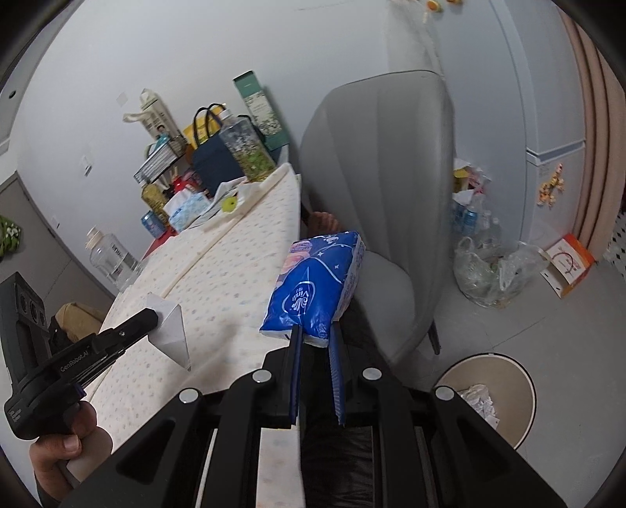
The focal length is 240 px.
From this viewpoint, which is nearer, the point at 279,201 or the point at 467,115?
the point at 279,201

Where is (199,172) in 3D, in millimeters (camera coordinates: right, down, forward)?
(-366, -309, 669)

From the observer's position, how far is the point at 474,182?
0.828m

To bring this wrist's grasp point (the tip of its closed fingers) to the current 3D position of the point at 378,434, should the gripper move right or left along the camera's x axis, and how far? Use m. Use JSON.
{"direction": "right", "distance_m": 0.017}

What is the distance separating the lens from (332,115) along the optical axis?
1.700 feet

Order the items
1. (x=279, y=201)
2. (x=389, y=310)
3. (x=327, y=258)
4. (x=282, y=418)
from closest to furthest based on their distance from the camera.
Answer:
(x=282, y=418) < (x=327, y=258) < (x=279, y=201) < (x=389, y=310)

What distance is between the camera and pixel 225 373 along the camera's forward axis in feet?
0.737

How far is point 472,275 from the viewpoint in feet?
2.540

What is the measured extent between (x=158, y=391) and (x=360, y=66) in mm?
1160

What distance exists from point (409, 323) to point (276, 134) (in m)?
0.822

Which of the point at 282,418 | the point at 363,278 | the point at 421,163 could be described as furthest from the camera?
the point at 363,278

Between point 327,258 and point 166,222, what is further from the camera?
point 166,222

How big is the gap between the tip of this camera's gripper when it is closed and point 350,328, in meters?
0.320

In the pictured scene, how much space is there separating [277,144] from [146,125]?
0.610 m

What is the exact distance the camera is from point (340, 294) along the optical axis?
0.413ft

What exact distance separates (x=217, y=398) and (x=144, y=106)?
1.192 meters

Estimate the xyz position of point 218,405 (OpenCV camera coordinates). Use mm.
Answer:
(-32, 46, 67)

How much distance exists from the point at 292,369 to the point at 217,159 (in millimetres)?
725

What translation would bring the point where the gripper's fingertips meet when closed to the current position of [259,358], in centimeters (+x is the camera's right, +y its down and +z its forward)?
(-5.4, 5.4, 9.4)

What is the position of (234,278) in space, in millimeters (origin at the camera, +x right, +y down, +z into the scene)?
(-117, 16, 341)

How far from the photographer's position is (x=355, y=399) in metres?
0.068

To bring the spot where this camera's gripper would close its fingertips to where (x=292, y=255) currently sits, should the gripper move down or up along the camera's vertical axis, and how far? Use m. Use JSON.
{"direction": "up", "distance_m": 0.044}

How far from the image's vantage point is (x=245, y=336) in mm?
248

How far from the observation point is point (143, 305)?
450 millimetres

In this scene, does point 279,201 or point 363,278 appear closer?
point 279,201

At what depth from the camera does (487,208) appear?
2.820 ft

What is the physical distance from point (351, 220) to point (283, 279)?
557 millimetres
